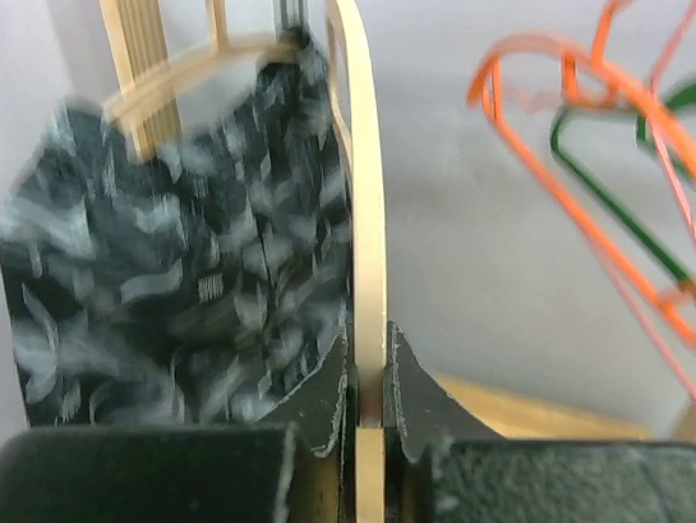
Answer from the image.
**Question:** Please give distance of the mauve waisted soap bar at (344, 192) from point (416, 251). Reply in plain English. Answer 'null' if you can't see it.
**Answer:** null

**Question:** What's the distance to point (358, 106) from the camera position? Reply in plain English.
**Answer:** Looking through the camera, point (358, 106) is about 0.120m away.

